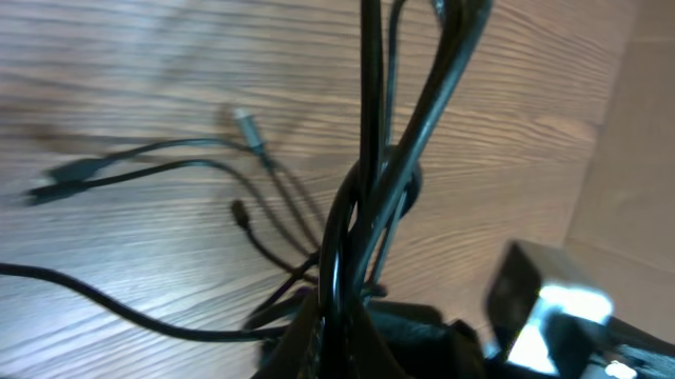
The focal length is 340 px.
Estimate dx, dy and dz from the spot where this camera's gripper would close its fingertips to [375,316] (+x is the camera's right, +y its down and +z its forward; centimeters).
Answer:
(1.9, 2.6, 6.6)

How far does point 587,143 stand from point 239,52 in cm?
67.3

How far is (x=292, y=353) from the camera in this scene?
0.062 meters

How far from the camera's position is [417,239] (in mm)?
436

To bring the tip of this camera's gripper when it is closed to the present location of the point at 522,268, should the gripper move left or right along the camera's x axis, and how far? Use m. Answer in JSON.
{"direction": "right", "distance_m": 0.081}

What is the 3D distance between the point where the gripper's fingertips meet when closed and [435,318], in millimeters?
100

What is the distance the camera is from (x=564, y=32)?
1.603ft

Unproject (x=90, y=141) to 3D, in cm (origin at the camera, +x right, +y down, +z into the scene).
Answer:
(-15.8, -3.1, 21.6)

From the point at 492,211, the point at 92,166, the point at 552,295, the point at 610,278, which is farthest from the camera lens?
the point at 610,278

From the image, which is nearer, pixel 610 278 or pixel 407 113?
pixel 407 113

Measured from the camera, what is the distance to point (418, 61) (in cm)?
35.0

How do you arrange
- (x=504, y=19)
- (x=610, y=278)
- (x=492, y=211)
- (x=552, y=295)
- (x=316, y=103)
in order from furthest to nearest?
(x=610, y=278)
(x=492, y=211)
(x=504, y=19)
(x=316, y=103)
(x=552, y=295)

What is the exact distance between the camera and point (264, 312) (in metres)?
0.334

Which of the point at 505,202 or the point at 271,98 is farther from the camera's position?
the point at 505,202

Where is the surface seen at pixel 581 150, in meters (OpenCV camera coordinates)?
(0.457, -0.075, 0.639)

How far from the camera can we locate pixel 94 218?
23.0cm

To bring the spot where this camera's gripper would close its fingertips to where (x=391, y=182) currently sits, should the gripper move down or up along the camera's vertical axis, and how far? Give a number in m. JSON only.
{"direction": "up", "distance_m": 0.036}

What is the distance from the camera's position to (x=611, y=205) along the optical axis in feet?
2.139

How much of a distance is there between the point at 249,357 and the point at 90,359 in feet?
0.445

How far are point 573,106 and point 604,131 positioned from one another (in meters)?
0.147

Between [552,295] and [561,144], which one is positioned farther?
[561,144]

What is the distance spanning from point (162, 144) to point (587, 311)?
0.832ft

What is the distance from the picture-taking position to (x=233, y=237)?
0.292 metres

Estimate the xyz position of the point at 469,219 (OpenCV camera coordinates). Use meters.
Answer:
(0.188, 0.042, 0.491)

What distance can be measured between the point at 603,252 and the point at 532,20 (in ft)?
1.619

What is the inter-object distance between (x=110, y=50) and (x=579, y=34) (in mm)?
610

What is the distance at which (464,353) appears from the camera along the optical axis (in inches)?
6.34
